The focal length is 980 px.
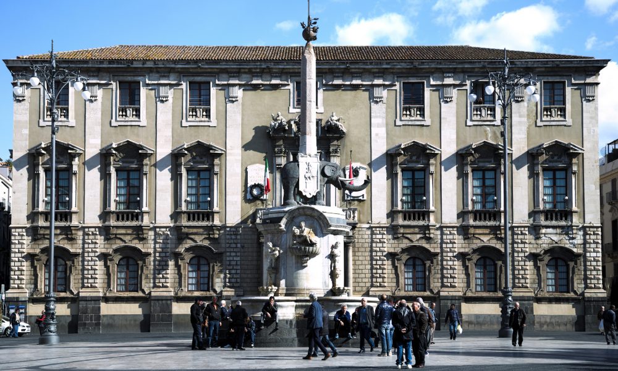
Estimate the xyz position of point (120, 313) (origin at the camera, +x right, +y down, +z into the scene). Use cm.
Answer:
(-928, 630, 4838)

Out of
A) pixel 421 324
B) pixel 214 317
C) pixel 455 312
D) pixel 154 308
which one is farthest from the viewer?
pixel 154 308

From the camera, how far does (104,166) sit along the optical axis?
4916 centimetres

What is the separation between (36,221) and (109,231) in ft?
11.8

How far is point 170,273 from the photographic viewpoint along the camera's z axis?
4869cm

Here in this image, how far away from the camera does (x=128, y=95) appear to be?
4966 centimetres

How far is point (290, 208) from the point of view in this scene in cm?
2992

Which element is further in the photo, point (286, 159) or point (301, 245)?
point (286, 159)

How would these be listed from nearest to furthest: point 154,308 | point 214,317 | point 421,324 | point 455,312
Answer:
point 421,324 < point 214,317 < point 455,312 < point 154,308

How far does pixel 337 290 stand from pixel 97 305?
71.3ft

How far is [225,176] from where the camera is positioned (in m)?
49.1

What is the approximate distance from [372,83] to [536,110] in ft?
27.4

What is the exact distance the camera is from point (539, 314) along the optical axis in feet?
159

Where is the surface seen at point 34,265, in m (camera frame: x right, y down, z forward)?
(-13.53, 3.95, 48.62)

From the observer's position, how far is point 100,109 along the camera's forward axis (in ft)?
162

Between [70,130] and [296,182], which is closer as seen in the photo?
[296,182]

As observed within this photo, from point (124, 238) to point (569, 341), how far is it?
22.8 meters

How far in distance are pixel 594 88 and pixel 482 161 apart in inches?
263

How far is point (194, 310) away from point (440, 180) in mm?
23363

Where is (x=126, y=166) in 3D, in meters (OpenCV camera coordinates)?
(-9.11, -0.94, 49.12)

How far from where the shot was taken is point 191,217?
48.9 metres

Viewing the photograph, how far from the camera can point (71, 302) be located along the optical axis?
4847cm

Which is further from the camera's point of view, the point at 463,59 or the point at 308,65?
the point at 463,59
